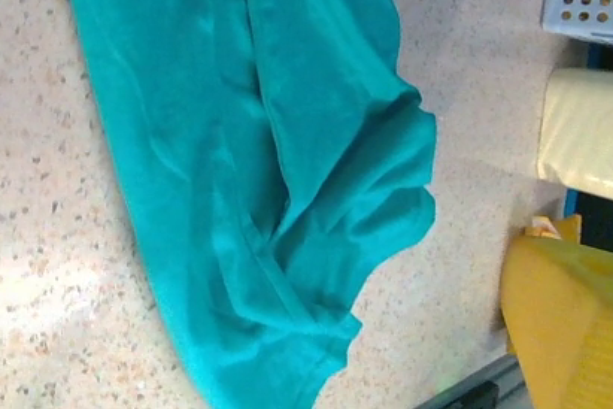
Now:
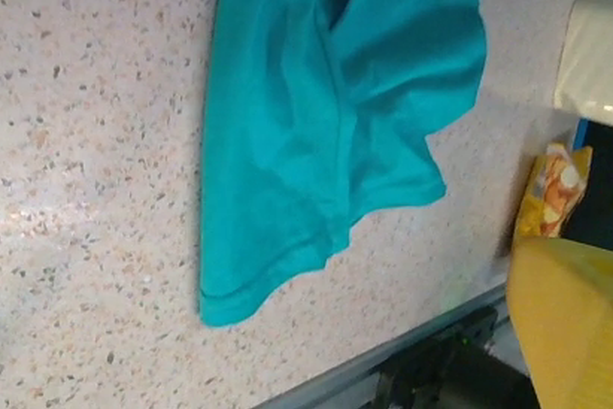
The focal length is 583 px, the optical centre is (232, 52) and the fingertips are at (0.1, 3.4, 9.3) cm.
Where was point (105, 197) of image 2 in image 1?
[100, 313]
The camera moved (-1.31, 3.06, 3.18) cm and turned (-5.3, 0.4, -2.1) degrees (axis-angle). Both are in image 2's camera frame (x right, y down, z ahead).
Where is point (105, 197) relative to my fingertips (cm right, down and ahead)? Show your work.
In image 1: (100, 313)
Lens distortion: small
Without the rotation = (100, 313) rotated by (5.3, -0.4, 2.1) degrees = (92, 246)
Shift in y = 246 - 197 = 49 px
Pixels from centre = 246 - 52 = 194 px
Depth = (focal length · move down - pixels from centre · move ahead) / shift = (583 · 3.06 - 194 · 3.18) / 49 = (1783.98 - 616.92) / 49 = 1167.06 / 49 = 23.8 cm
Right of the camera = (x - centre x) · depth / focal length = (105 - 232) · 23.8 / 583 = -5.2 cm
Down from the camera = (y - centre y) · depth / focal length = (197 - 52) · 23.8 / 583 = 5.9 cm
Offset = (right, down, depth) - fingertips = (-5.2, 5.9, 23.8) - (0.1, 3.4, 9.3) = (-5.3, 2.5, 14.5) cm
Between the fingers? no
